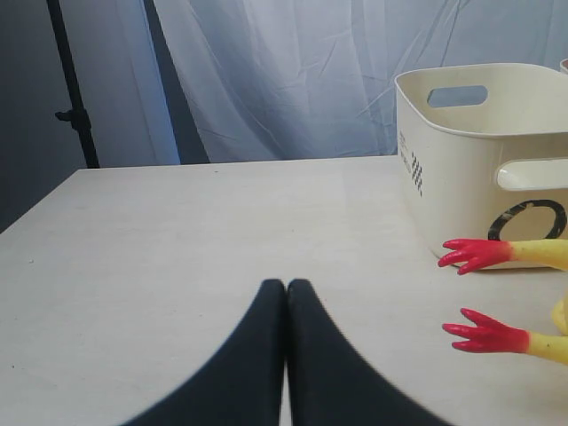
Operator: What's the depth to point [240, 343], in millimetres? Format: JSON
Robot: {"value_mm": 83}
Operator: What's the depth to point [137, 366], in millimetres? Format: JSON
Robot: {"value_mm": 358}
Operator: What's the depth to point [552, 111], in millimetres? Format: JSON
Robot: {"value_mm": 483}
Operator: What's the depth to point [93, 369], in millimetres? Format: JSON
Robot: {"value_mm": 359}
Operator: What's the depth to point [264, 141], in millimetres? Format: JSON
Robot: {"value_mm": 962}
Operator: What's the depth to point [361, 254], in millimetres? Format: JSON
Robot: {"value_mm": 464}
